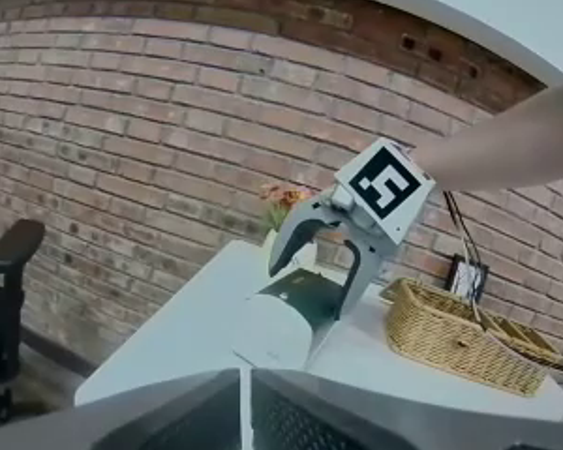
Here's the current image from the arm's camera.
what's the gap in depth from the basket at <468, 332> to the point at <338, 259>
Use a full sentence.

With the basket at <468, 332> set to zero depth, the point at <338, 259> sits at 36.6 centimeters.

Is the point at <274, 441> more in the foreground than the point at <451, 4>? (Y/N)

Y.

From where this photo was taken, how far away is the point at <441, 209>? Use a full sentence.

From where the picture was taken, the point at <441, 209> is about 71.5 centimeters away.

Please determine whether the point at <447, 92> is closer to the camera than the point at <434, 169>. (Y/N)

N.

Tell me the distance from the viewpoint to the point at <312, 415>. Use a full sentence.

The point at <312, 415> appears at a camera distance of 7.0 centimeters.

